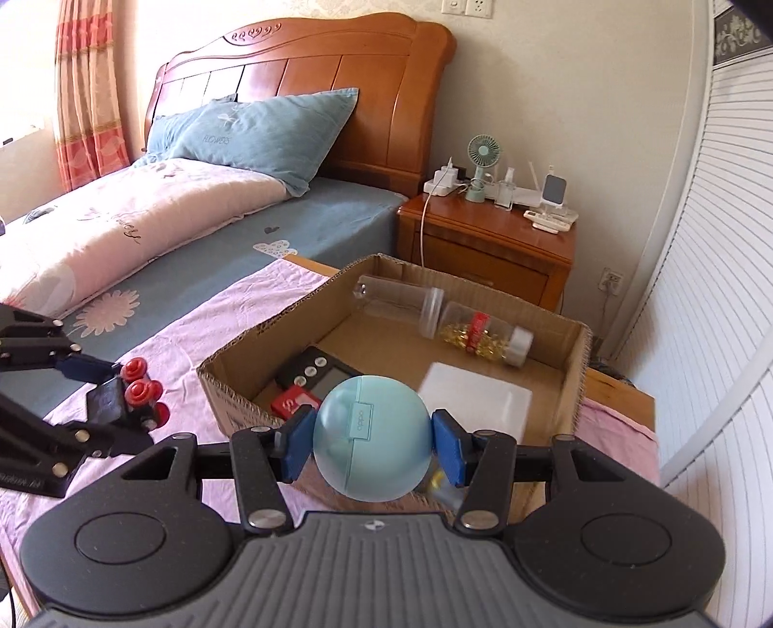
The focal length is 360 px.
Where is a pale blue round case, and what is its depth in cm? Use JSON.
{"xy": [371, 437], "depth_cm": 12.0}
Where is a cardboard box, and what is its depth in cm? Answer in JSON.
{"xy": [578, 382], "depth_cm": 25.7}
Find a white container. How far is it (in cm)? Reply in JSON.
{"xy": [476, 404], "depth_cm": 25.0}
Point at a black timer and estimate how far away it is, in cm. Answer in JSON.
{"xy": [317, 372], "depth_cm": 31.2}
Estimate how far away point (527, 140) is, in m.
0.975
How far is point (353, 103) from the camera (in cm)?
100.4
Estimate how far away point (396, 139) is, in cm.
100.3
